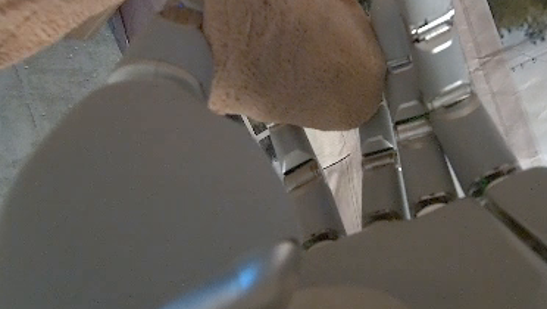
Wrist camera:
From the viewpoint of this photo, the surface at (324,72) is 0.106 m away.
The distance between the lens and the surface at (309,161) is 0.142 m.
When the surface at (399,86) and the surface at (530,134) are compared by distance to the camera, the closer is the surface at (399,86).
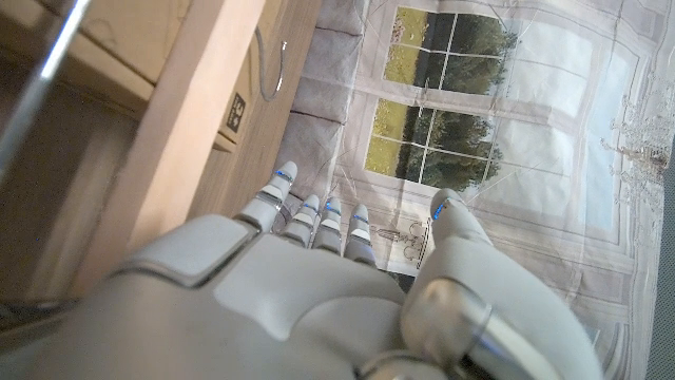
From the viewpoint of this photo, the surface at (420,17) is 0.512 m away.
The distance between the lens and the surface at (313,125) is 0.518 m.
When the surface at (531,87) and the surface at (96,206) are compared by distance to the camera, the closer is the surface at (96,206).
